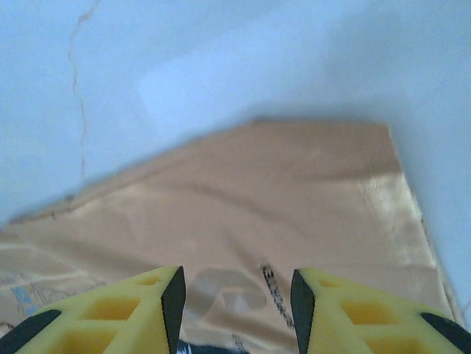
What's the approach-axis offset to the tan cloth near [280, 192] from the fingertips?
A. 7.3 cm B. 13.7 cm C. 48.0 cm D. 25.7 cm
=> A
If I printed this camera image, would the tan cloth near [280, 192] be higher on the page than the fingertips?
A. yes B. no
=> A
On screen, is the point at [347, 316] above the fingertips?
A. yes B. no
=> B
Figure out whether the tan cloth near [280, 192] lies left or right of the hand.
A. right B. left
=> A
